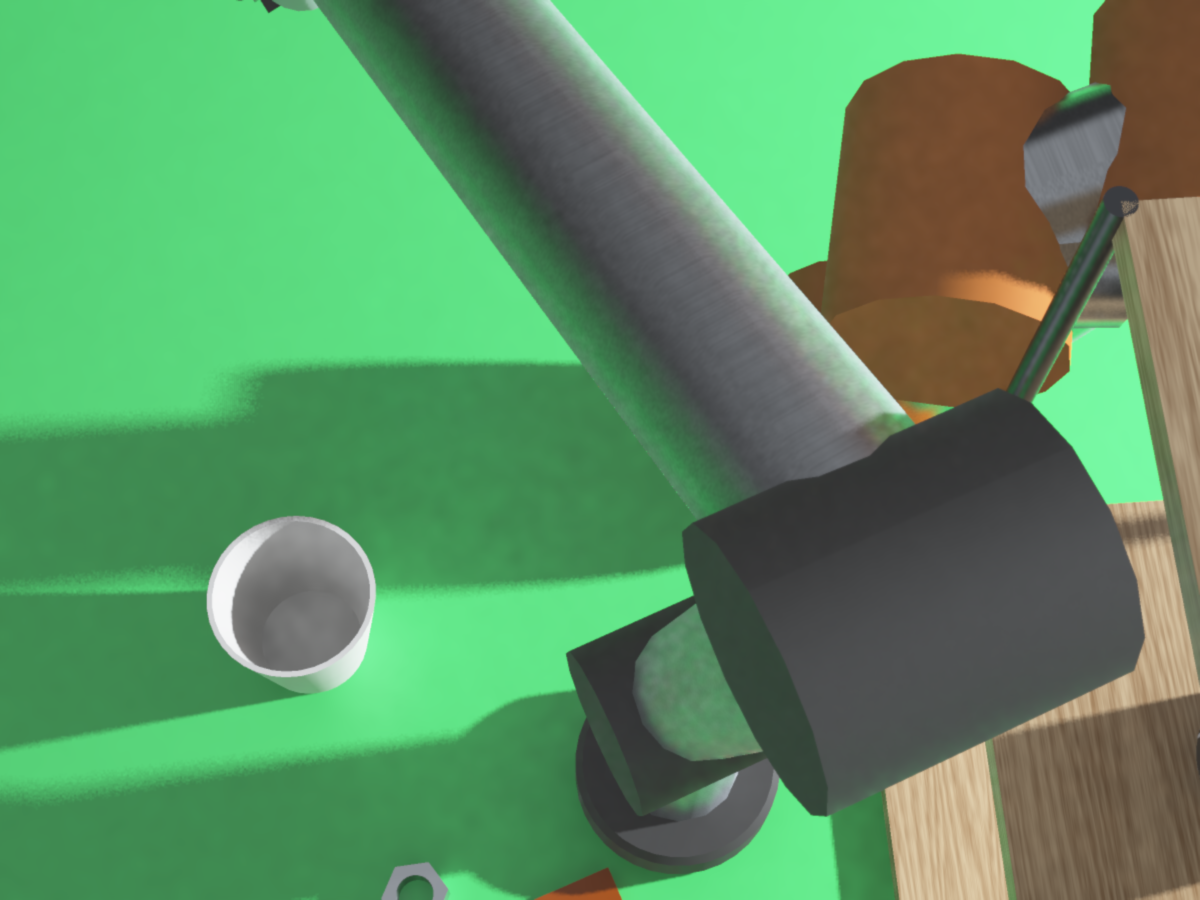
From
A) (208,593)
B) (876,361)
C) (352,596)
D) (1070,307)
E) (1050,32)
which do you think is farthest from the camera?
(1050,32)

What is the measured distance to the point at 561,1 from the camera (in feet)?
4.221

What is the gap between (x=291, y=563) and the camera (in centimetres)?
109.4

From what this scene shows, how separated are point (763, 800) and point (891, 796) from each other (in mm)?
77

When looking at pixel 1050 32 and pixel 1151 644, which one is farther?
pixel 1050 32

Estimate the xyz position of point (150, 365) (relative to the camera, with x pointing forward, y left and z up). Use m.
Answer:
(1.184, 0.278, 0.052)

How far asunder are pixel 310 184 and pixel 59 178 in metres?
0.162

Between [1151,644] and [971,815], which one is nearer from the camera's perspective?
[1151,644]

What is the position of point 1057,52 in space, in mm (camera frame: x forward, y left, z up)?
(1274, -305, 265)

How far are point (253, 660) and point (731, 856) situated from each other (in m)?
0.288

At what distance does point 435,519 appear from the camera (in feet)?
3.763

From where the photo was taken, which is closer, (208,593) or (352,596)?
(208,593)

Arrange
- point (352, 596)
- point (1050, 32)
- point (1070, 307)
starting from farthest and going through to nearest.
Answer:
point (1050, 32) → point (352, 596) → point (1070, 307)

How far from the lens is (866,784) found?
496 millimetres

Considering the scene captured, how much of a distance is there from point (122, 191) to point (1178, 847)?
0.776 m

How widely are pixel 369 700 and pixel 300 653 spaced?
49mm

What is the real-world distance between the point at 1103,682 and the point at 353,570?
624 millimetres

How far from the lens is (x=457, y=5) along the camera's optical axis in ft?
2.088

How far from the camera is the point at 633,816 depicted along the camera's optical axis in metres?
1.046

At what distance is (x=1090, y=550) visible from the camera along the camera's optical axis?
488mm

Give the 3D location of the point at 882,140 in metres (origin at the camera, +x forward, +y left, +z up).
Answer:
(0.796, -0.118, 0.129)

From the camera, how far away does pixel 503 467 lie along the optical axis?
1160 millimetres

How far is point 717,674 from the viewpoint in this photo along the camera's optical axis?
2.133ft
